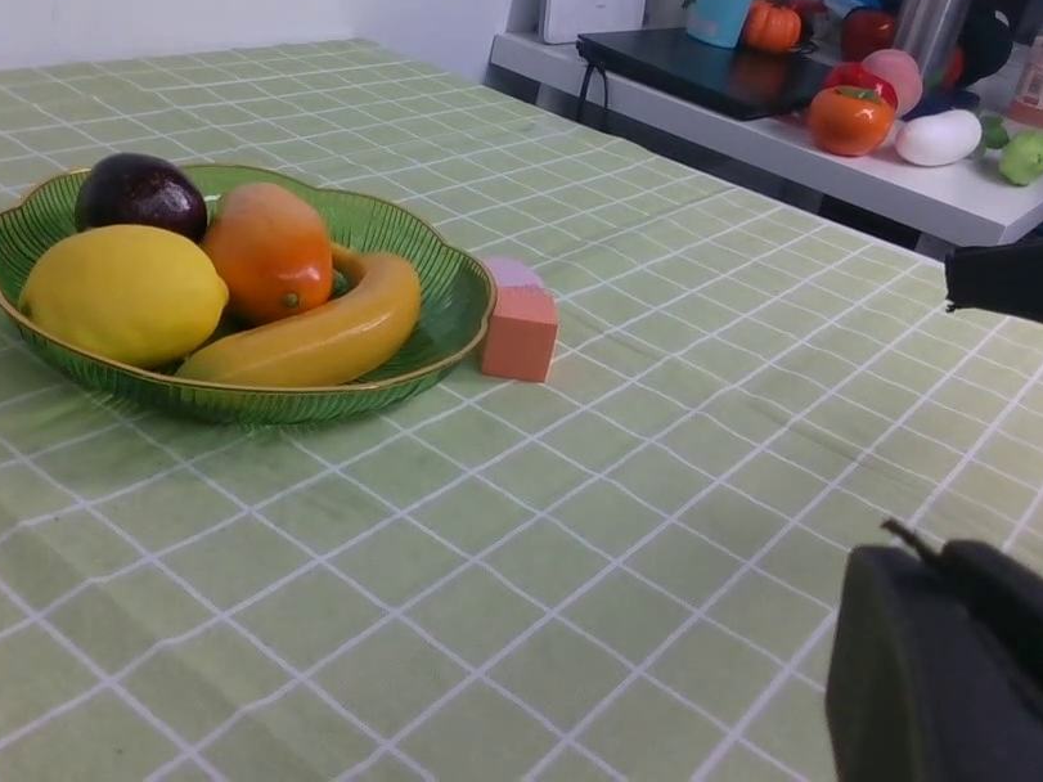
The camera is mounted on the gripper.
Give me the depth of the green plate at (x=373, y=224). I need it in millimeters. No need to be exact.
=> 657
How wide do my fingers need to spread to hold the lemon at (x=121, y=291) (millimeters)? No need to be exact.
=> 79
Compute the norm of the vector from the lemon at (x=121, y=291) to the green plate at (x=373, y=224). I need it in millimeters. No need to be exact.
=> 191
